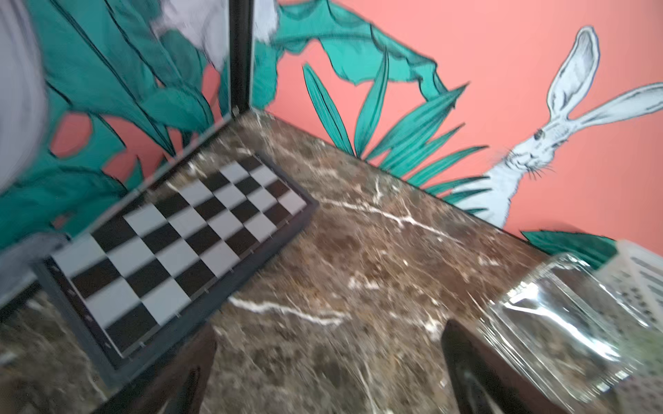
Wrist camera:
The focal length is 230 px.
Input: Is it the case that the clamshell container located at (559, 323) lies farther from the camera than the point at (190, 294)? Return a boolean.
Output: True
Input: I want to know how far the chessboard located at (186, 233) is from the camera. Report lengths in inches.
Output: 9.8 in.
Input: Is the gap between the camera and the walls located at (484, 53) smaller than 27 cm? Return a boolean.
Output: False
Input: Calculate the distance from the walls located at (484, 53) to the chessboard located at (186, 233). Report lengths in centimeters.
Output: 46.7 cm.
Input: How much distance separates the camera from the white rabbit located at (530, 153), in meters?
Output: 0.415 m.
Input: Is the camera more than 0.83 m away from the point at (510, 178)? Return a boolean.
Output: False
